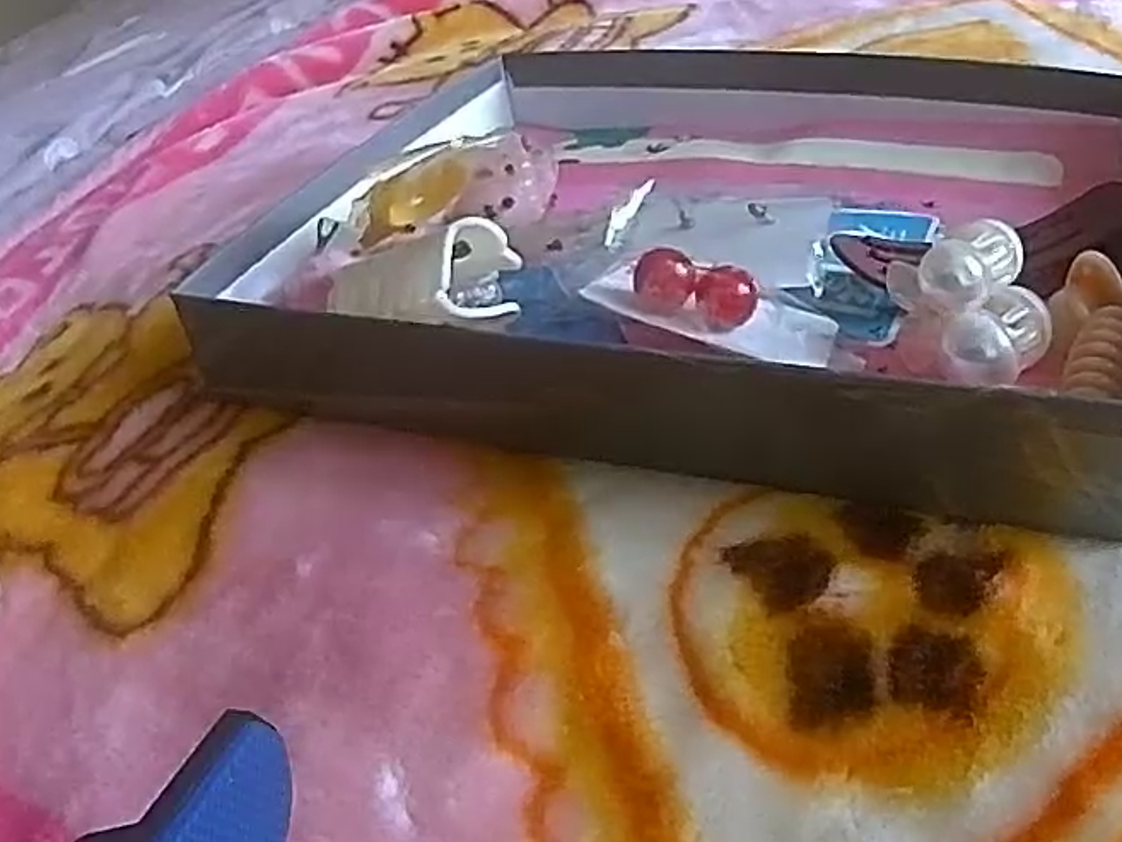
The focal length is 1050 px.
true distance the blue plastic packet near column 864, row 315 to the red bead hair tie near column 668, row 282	7.2 cm
